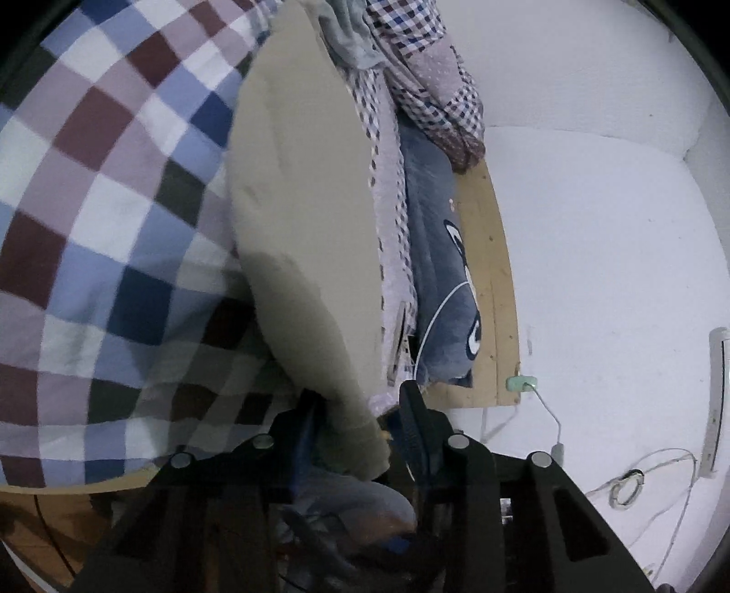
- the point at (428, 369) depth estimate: 75.2 cm
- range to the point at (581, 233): 101.7 cm
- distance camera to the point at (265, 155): 14.7 cm
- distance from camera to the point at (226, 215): 12.6 cm
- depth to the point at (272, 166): 15.4 cm
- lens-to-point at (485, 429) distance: 100.2 cm
